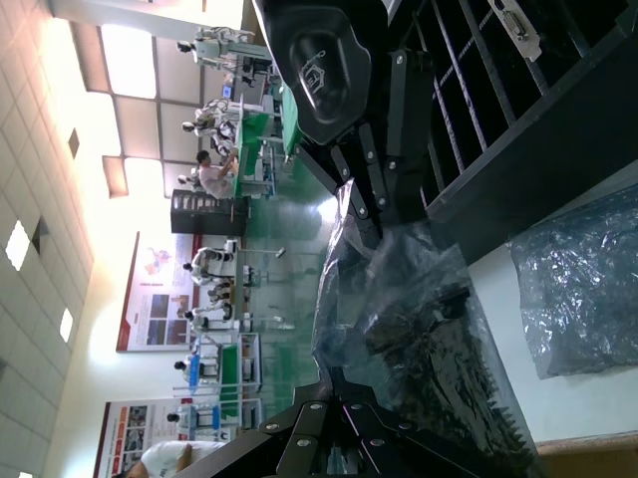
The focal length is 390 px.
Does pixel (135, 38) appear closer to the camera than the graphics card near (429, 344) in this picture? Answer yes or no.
no
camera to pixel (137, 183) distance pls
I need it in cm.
820.4 cm from the camera.
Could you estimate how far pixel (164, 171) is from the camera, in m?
I'd estimate 8.158 m.
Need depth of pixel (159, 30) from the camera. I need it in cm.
It's 600.7 cm away.
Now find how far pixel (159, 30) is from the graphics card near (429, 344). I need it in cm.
My estimate is 712.1 cm.
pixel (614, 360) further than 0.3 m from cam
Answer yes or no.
yes
